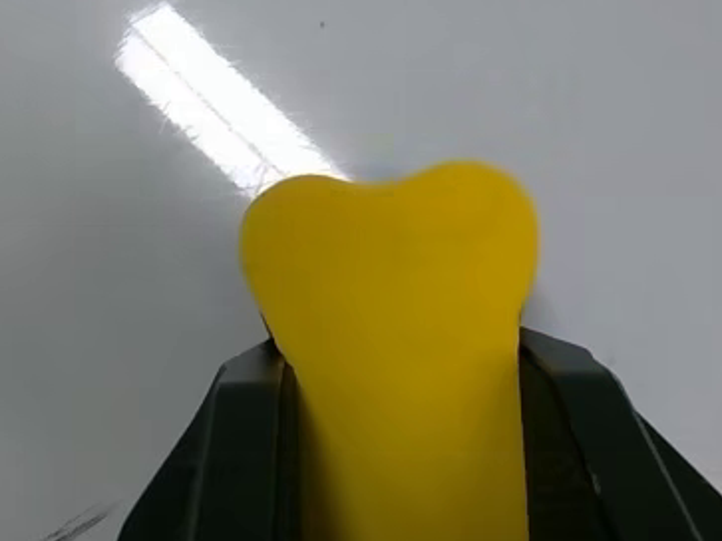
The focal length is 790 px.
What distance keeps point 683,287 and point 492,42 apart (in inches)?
1.73

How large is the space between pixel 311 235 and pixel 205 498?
0.035m

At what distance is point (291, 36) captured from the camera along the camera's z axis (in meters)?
0.117

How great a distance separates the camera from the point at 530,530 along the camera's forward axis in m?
0.083

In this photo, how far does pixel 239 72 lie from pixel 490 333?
0.057 meters

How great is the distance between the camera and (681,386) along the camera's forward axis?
0.342 feet

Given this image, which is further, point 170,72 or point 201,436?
point 170,72

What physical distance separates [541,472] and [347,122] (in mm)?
59

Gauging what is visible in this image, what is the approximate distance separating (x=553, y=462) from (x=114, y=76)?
8.3cm

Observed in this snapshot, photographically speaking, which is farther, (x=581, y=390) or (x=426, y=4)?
(x=426, y=4)

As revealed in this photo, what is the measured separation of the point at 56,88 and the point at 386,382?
6.8 cm

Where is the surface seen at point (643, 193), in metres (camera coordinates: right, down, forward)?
(0.039, -0.011, 0.111)

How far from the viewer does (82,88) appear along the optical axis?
0.378 ft

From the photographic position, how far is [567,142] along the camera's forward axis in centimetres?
11.3

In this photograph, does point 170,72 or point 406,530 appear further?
point 170,72

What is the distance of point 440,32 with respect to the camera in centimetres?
11.7

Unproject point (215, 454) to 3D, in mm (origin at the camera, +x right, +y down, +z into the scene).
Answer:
(-13, 17, 70)

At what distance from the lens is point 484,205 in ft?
0.304

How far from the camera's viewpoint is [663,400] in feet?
0.341

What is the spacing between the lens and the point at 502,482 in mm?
85

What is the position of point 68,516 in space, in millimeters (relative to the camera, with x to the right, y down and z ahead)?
(-38, 32, 100)
